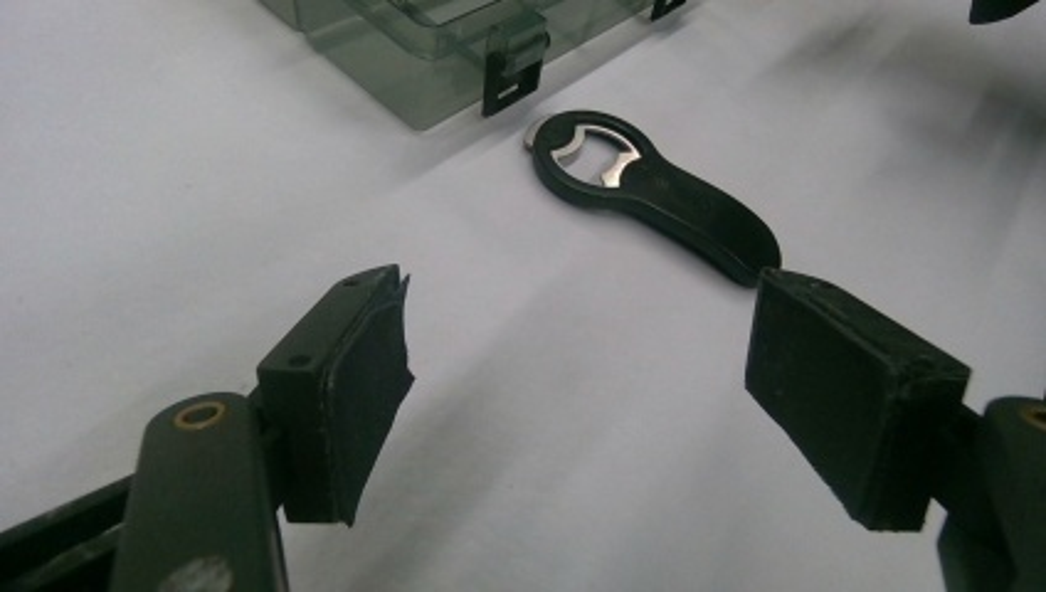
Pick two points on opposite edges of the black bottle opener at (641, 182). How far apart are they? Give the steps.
Physical size ≈ 9.9 cm
Edge pixels: (530, 129), (778, 249)
Apparent size = √((778 − 530)² + (249 − 129)²) = 276 px
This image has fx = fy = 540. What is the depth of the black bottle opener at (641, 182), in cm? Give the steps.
Distance = focal length × physical size ÷ apparent size = 540 × 9.9 ÷ 276 = 19.4 cm
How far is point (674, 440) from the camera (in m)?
0.149
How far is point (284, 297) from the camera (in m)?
0.146
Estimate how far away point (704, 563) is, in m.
0.133
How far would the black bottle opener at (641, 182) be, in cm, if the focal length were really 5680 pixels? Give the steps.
Distance = focal length × physical size ÷ apparent size = 5680 × 9.9 ÷ 276 = 203.7 cm
